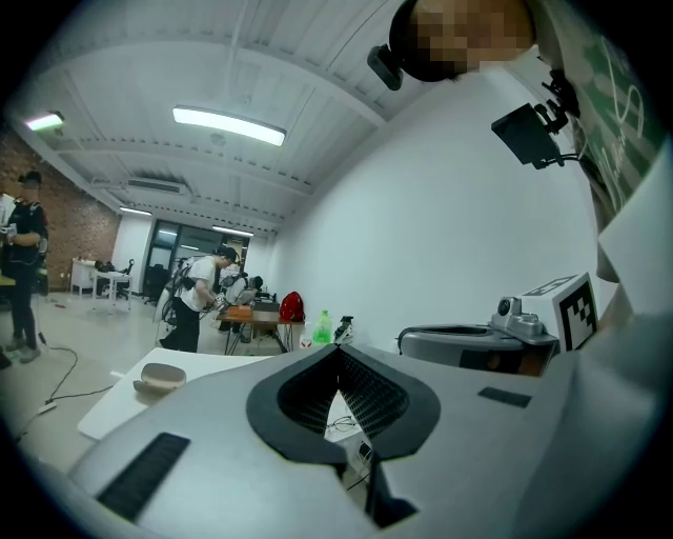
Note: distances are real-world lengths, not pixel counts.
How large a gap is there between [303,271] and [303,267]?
0.050 m

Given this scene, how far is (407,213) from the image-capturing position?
2.962ft

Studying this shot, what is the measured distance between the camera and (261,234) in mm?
4566

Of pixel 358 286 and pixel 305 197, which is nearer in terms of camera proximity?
pixel 358 286

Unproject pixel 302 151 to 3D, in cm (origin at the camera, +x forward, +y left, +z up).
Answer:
(187.1, 45.0, 160.9)

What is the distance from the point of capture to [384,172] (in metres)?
1.143

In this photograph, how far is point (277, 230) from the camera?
15.192 feet

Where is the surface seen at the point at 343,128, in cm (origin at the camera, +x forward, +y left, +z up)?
(148.2, -9.3, 160.2)

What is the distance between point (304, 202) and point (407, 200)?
2456mm

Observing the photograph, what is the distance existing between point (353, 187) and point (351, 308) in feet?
3.826

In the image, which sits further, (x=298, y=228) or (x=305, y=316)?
(x=298, y=228)

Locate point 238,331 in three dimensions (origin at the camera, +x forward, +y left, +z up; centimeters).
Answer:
(281.1, 196.0, -126.9)

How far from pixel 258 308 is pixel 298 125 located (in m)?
3.074

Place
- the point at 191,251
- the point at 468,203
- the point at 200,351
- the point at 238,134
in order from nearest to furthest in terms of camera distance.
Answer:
the point at 468,203
the point at 238,134
the point at 200,351
the point at 191,251

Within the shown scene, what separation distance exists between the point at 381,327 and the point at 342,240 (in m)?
0.883

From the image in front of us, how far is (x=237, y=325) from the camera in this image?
2.789 metres

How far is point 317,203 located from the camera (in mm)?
2341

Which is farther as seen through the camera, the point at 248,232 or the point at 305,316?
the point at 248,232

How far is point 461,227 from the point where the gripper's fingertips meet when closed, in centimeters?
80.4

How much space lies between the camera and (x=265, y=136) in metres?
1.205

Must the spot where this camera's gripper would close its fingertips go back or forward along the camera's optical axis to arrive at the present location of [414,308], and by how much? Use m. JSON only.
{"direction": "forward", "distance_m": 0.652}

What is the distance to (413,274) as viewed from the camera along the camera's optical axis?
805 mm

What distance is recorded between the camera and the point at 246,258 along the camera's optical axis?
4378 mm

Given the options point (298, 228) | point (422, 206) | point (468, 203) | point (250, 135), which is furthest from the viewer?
point (298, 228)

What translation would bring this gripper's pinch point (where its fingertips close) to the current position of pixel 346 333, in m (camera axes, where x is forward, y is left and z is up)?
(0.615, -0.046, -0.255)

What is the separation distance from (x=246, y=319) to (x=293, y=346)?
809 mm

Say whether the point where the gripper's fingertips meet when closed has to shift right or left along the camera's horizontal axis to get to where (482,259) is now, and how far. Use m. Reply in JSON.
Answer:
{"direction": "right", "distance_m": 0.600}
